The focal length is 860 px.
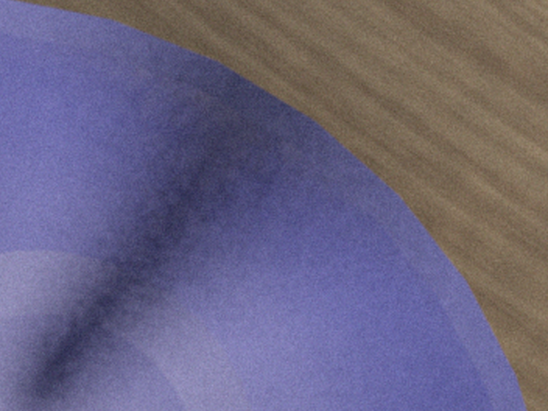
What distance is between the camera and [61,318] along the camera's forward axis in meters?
0.122

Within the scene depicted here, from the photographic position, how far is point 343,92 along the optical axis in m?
0.127

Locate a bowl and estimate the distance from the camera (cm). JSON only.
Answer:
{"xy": [91, 352], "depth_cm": 12.3}

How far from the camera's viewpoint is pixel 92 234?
118 mm

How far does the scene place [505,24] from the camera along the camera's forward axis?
0.128m

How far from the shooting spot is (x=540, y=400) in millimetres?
131

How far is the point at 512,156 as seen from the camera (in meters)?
0.129
